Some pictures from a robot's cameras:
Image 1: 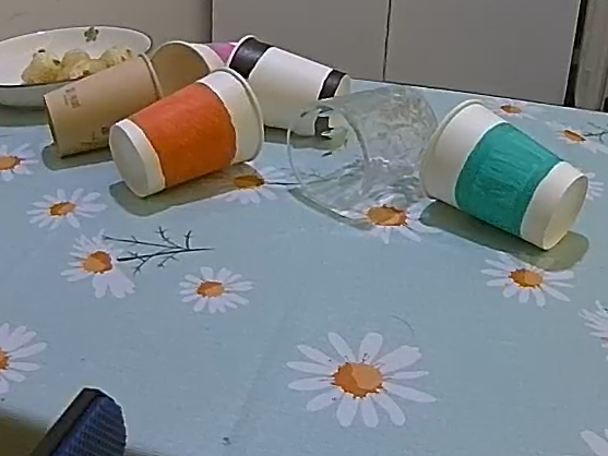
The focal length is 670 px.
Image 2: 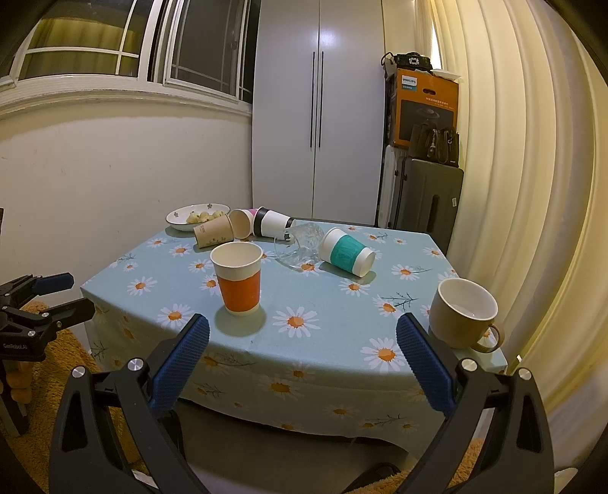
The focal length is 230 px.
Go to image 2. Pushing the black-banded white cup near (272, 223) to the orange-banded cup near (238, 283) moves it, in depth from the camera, closer
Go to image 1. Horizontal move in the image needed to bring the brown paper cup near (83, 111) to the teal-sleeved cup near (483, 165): right.
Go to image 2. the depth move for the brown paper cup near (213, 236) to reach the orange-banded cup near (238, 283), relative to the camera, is closer
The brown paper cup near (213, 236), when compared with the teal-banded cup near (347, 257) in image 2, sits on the left.
